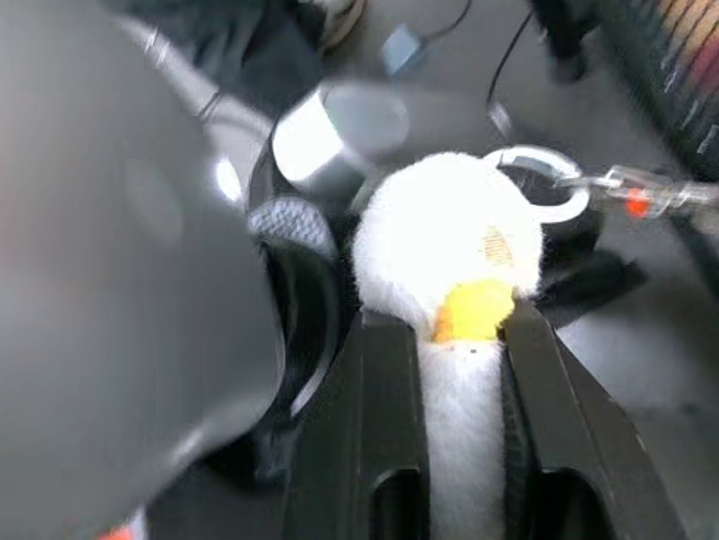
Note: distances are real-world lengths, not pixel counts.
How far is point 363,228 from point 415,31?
89.7cm

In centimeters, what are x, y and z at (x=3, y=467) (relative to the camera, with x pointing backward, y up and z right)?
(-10.3, -3.4, -6.2)

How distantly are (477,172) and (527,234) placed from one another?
1.4cm

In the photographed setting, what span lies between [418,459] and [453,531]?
17 millimetres

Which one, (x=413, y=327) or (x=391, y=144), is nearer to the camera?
(x=413, y=327)

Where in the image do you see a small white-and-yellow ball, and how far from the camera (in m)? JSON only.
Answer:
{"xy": [453, 265], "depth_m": 0.083}

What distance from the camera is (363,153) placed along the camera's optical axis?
1.017ft

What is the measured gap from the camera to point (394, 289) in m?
0.084

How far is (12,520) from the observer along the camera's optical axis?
10.9 cm

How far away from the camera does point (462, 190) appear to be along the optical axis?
0.090m

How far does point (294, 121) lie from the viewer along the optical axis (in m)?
0.332

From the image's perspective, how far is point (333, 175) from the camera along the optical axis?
1.017 ft

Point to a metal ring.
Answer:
(538, 183)

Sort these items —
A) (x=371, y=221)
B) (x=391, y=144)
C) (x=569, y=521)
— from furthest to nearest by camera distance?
(x=391, y=144) → (x=371, y=221) → (x=569, y=521)

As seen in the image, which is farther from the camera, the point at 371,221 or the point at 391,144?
the point at 391,144

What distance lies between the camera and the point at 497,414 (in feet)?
0.243

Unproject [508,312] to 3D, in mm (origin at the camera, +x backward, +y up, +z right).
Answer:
(-82, -6, 21)

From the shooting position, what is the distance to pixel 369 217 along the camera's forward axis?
9.5cm
